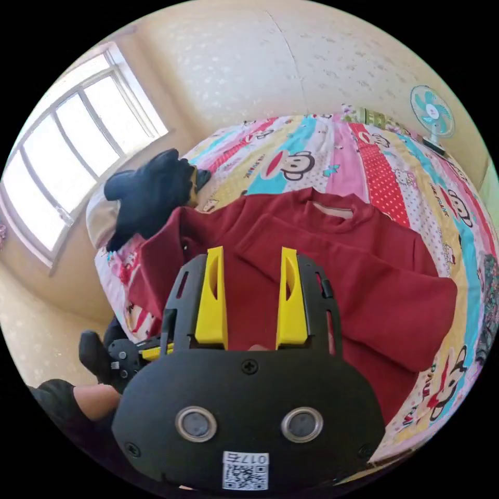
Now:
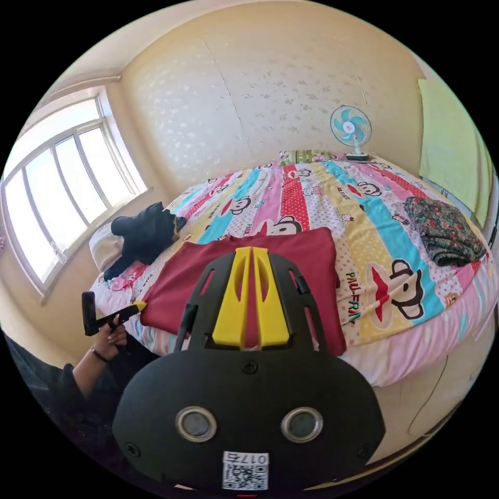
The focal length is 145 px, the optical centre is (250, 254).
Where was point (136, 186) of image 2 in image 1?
[155, 129]
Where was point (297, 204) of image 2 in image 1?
[391, 193]
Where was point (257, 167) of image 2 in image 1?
[311, 115]
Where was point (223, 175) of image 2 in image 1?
[265, 118]
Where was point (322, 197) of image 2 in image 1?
[421, 196]
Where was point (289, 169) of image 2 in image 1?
[358, 129]
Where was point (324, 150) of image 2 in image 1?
[398, 120]
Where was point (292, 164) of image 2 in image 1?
[361, 124]
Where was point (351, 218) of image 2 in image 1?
[453, 257]
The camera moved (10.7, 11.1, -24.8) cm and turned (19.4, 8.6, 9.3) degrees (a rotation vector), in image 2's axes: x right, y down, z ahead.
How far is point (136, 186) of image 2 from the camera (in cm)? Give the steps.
Same point in image 1: (155, 129)
Lens distortion: too large to triangulate
Estimated depth ≈ 159.0 cm
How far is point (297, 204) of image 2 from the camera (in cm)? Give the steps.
Same point in image 1: (391, 193)
Lens distortion: too large to triangulate
Estimated depth ≈ 62.0 cm
